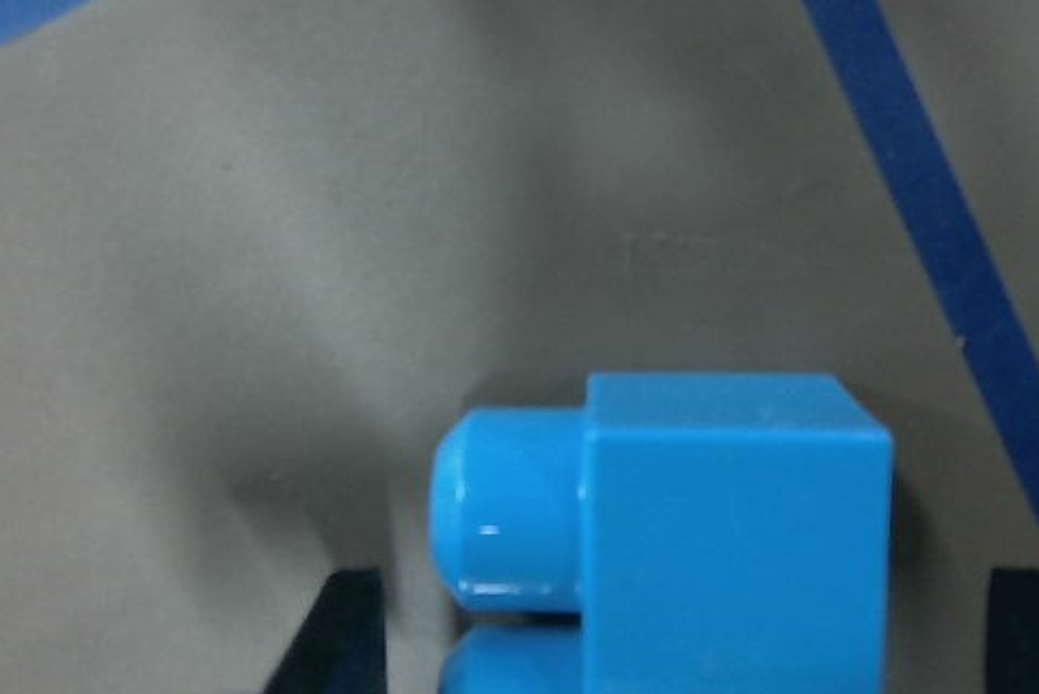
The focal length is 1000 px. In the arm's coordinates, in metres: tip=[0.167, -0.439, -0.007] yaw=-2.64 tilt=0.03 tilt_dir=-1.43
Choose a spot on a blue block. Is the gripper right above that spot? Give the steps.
Blue block: at (698, 511)
Spot straight below the gripper: (692, 587)
Gap right in the image: about -0.002 m
Gap up in the image: about 0.025 m
Image right, in the arm's axes = (cos(yaw), sin(yaw)) = (cos(-2.64), sin(-2.64)) = (-0.877, -0.481)
Image up, in the arm's axes = (-sin(yaw), cos(yaw)) = (0.481, -0.877)
Move = gap right * image right + gap up * image up = -0.002 * (-0.877, -0.481) + 0.025 * (0.481, -0.877) = (0.014, -0.021) m
New position = tip + move = (0.167, -0.439) + (0.014, -0.021) = (0.181, -0.460) m
Length of the move = sqrt(0.014^2 + (-0.021)^2) = 0.025 m
Lined up (within 0.02 m)? 0.025 >= 0.02, so no
